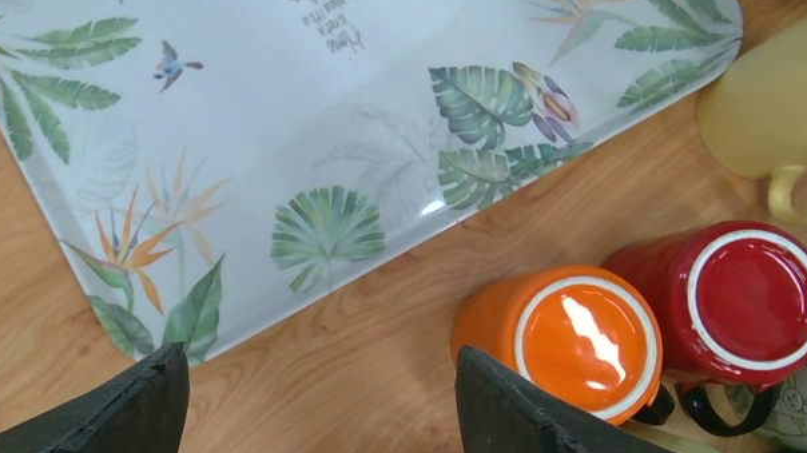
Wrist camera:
Query: Turn the image a quarter turn anticlockwise: which of the yellow mug @ 774,124 or the orange mug @ 561,321 is then nearer the left-hand edge?
(A) the orange mug
(B) the yellow mug
Result: (B)
Query: Which direction should a lid resting on the orange mug @ 561,321 be shifted in the image to cover the yellow mug @ 774,124 instead, left or right?
(A) right
(B) left
Result: (A)
Query: Which side of the orange mug @ 561,321, right or left in the camera view, faces away from the yellow mug @ 774,124?
(A) left
(B) right
Result: (A)
Query: If your eyes travel up the frame, which of the yellow mug @ 774,124 or the orange mug @ 561,321 is the final one they meet?
(A) the orange mug
(B) the yellow mug
Result: (B)
